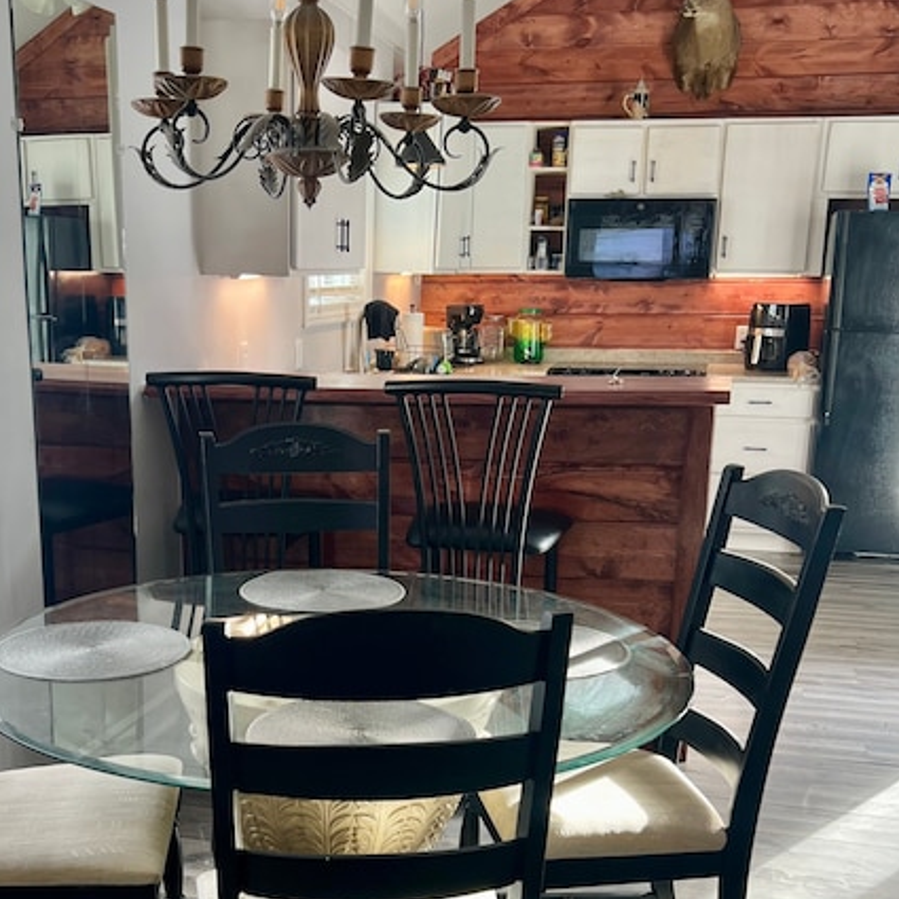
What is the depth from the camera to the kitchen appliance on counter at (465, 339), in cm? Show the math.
Opposite edges: (465, 304), (465, 366)
Physical size parallel to the image plane ≈ 34.8 cm
Apparent size = 366 - 304 = 62 px
Focal length ≈ 1250 px
Depth = focal length × physical size / apparent size = 1250 × 34.8 / 62 = 701.6 cm
